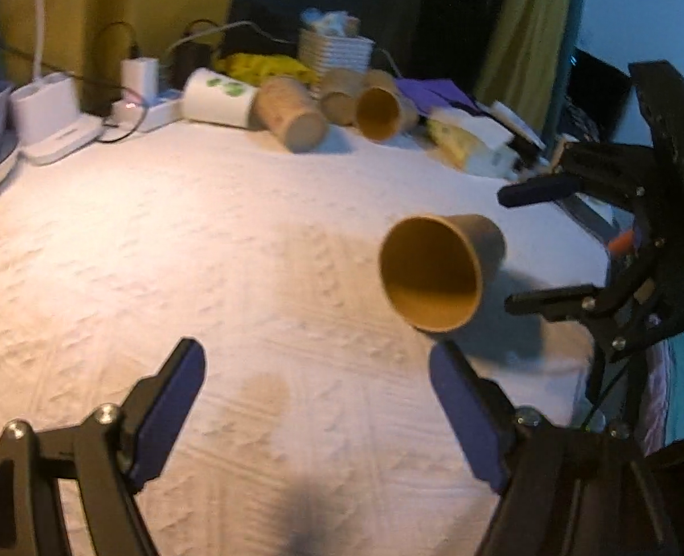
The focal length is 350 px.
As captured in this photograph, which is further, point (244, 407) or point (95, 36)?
point (95, 36)

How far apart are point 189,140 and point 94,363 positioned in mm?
282

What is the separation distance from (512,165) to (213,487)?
0.50 m

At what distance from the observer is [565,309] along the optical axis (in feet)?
0.52

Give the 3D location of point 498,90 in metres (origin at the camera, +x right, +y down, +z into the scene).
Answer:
(0.541, -0.614, 0.966)

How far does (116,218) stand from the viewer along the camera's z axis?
223 millimetres

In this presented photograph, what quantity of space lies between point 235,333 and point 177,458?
78 millimetres

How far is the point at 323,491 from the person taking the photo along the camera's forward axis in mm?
135

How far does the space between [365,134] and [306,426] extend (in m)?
0.38

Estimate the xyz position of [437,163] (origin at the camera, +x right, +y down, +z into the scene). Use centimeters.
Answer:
(12.9, -15.0, 43.3)

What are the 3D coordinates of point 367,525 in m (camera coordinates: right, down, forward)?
(0.013, 0.111, 0.127)

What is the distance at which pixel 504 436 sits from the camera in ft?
0.24

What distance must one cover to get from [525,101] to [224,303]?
3.945ft

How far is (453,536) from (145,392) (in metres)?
0.15

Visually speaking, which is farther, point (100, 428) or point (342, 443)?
point (342, 443)

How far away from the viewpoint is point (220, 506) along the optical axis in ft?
0.39

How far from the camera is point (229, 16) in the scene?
1.359ft

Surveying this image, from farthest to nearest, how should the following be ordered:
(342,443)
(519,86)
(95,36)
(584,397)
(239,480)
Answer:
(519,86) → (95,36) → (584,397) → (342,443) → (239,480)

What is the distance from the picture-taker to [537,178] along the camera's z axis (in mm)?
204

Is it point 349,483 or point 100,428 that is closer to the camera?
point 100,428

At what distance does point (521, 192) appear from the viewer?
207 mm

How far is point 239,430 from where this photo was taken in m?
0.15

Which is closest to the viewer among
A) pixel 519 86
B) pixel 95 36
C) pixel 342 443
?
pixel 342 443
